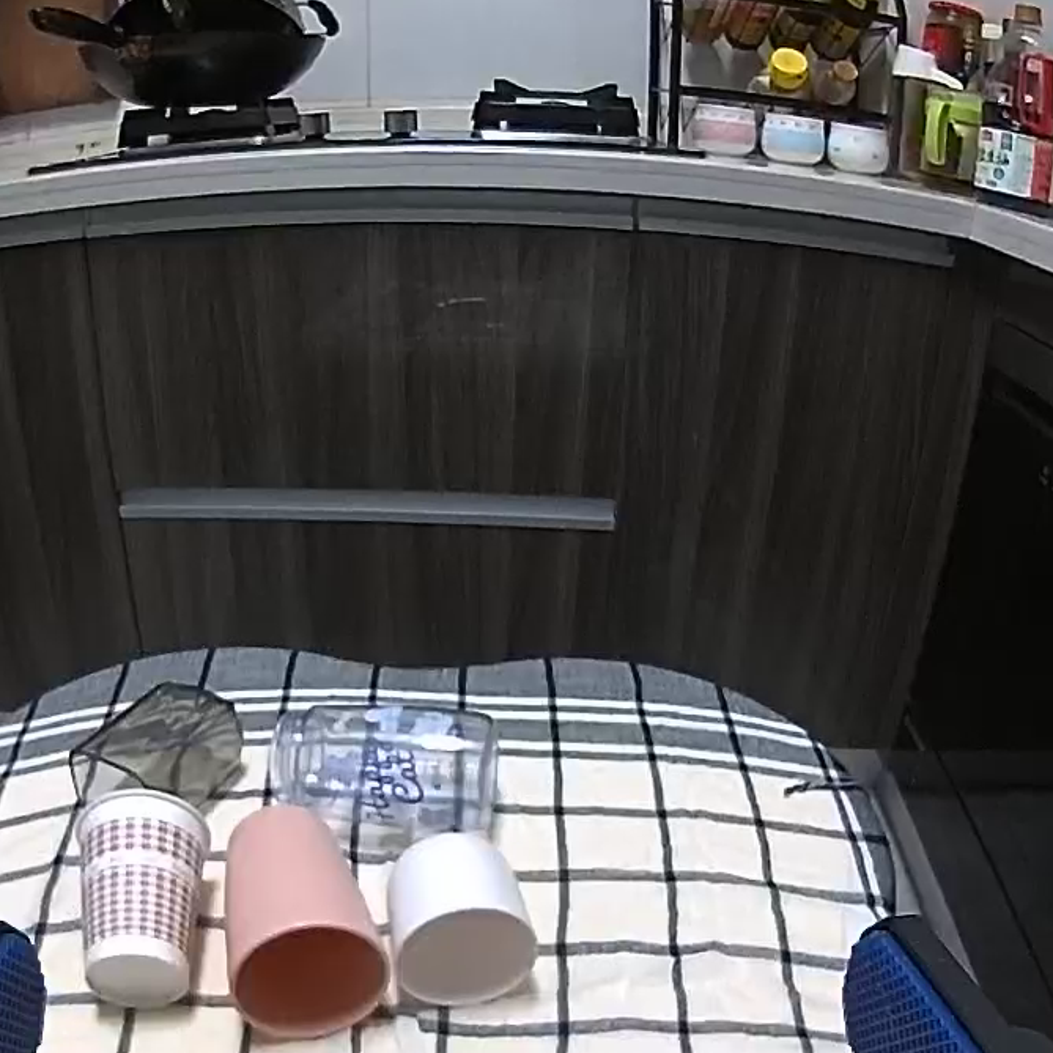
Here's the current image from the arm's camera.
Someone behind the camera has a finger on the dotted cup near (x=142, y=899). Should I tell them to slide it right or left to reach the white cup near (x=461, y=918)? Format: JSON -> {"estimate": "right"}
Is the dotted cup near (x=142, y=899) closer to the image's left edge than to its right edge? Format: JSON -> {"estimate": "yes"}
